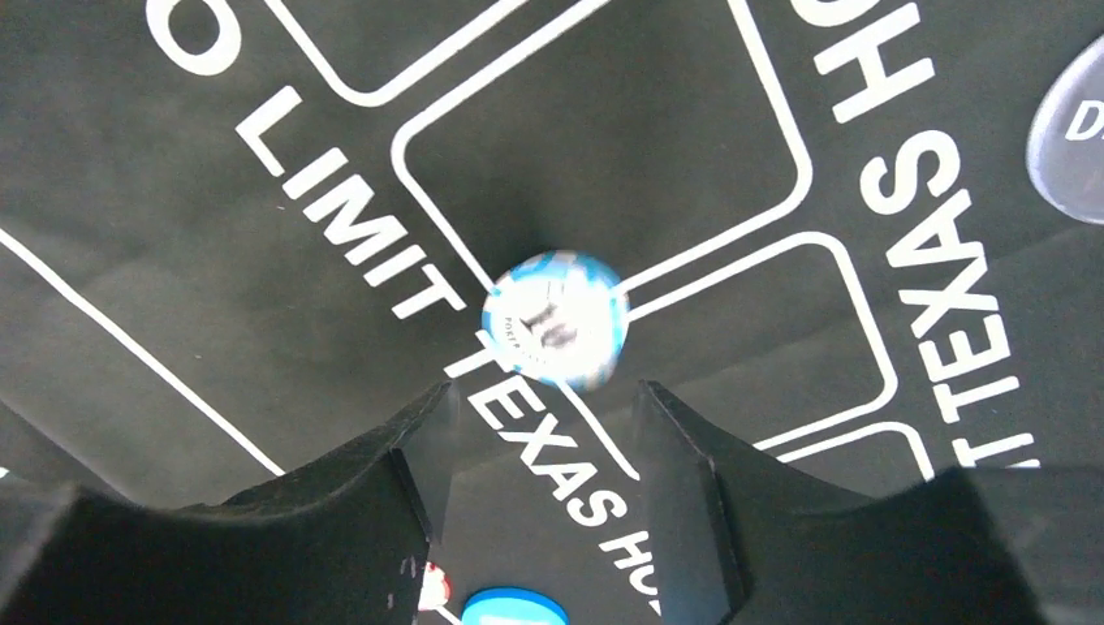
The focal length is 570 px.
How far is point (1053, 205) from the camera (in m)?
0.141
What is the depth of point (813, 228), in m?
0.151
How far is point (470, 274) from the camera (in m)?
0.169
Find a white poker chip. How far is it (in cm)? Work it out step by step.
Pixel: (557, 305)
Endpoints: (491, 291), (624, 341)
Size in the image = sqrt((624 - 491)^2 + (341 - 291)^2) = 142 px
Real size: about 3.8 cm
Depth = focal length * real size / size in the image = 570 * 3.8 / 142 = 15.3 cm
